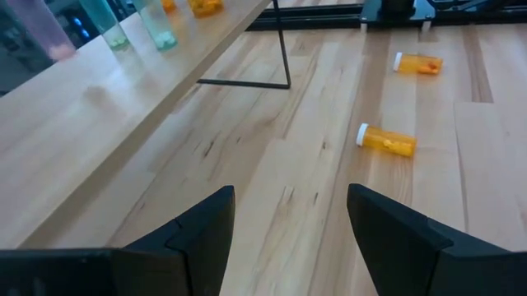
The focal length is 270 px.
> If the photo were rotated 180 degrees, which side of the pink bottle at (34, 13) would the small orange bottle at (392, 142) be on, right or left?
left
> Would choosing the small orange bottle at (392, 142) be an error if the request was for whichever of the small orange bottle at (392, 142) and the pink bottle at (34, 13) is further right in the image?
no
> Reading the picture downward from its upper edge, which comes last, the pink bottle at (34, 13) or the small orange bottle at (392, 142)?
the small orange bottle
